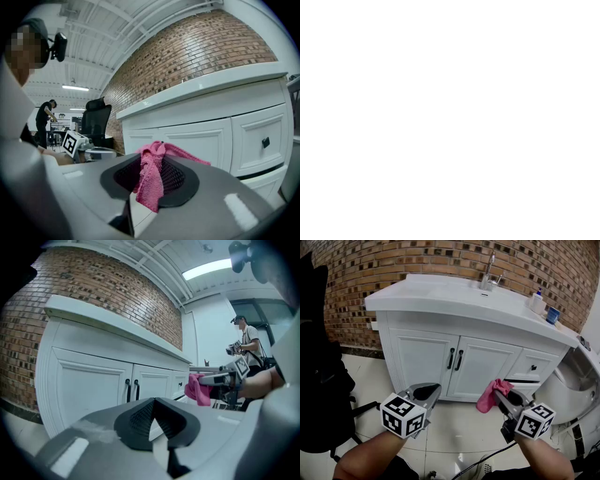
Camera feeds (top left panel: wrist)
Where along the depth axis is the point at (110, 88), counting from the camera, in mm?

2174 mm

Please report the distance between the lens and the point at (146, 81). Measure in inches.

41.4 in

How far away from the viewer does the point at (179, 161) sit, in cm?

7.0 cm

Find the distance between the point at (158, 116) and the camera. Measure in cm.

33.8 cm

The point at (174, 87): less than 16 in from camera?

yes

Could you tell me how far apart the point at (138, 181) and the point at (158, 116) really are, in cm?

28.0 cm

